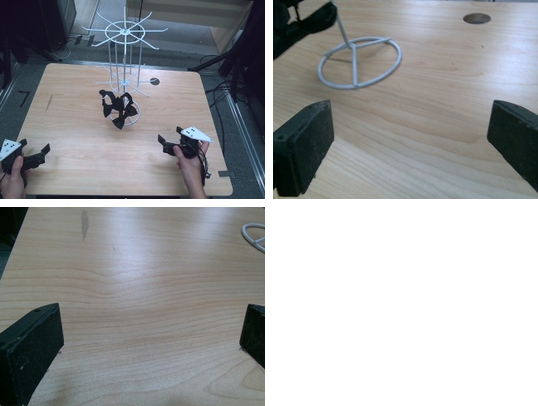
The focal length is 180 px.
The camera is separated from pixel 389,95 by 9.0 inches.
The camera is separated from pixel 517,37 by 11.4 inches.
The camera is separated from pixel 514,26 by 12.4 inches.
